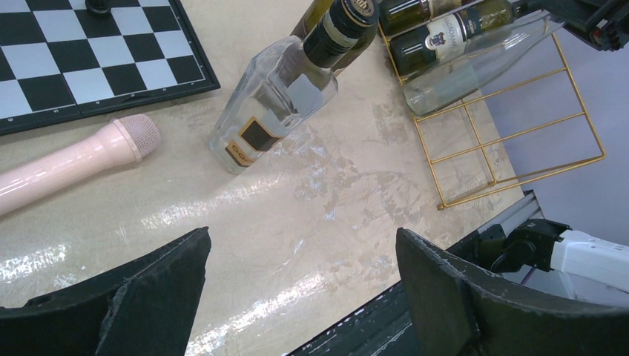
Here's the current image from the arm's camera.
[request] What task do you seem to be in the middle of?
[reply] Probably placing bottles in a rack
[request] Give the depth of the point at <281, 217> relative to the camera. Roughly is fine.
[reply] The depth of the point at <281, 217> is 17 inches.
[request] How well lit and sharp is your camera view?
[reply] Well lit and mostly sharp, with glare on the table
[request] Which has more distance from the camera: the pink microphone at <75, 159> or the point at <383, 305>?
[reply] Of the point at <383, 305> and the pink microphone at <75, 159>, the one sitting further away is the point at <383, 305>.
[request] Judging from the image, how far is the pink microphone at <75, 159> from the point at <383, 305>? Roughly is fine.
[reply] distance from the pink microphone at <75, 159> to the point at <383, 305> is roughly 17 inches
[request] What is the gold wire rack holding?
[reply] The gold wire rack is holding bottles lying on their sides.
